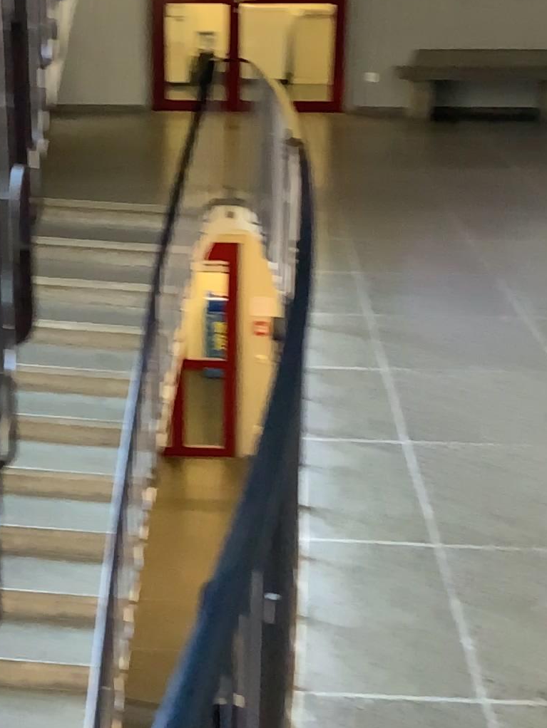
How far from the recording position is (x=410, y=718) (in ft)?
8.33

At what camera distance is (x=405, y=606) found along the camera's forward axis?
2.95 m

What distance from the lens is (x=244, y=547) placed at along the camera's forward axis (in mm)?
1825

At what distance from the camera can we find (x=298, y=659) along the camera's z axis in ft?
8.85

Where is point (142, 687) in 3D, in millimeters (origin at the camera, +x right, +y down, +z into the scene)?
(-137, 335, 1213)

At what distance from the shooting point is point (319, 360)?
180 inches

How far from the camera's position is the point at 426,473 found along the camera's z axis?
3661mm

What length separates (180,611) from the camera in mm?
1267

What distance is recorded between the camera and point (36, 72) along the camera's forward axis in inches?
109

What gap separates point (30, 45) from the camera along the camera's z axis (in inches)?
108
